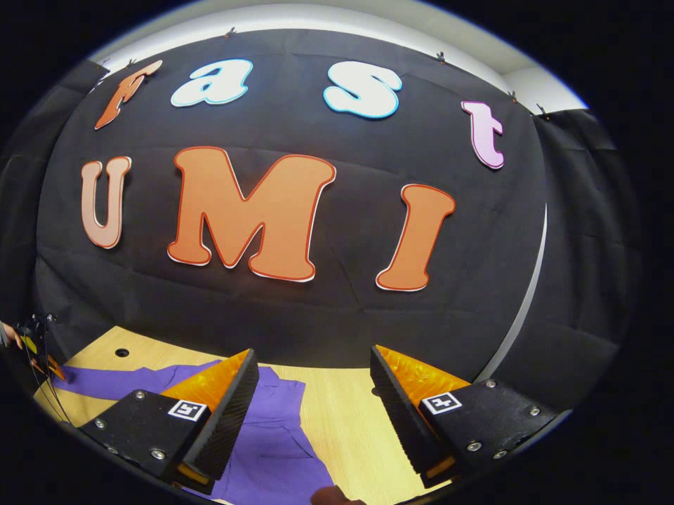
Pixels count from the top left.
Prompt: whats closer to the camera the spot at pixel (311,410) or the spot at pixel (234,160)
Response: The spot at pixel (234,160)

Prompt: So how far away from us is the spot at pixel (189,238) in this picture? No need to be exact. Don't use digits.
Response: Forty-one centimetres

Prompt: I'd like the distance from the camera to the spot at pixel (140,359). No need to be exact. Don't use digits.
Response: Forty-one centimetres

Prompt: How much distance separates the camera from the spot at pixel (174,152)? No need to be exact. Don't use digits.
Response: Thirty-five centimetres

Prompt: Camera-to-spot at pixel (363,213) range? No need to be exact. Don't use digits.
Response: Forty-seven centimetres

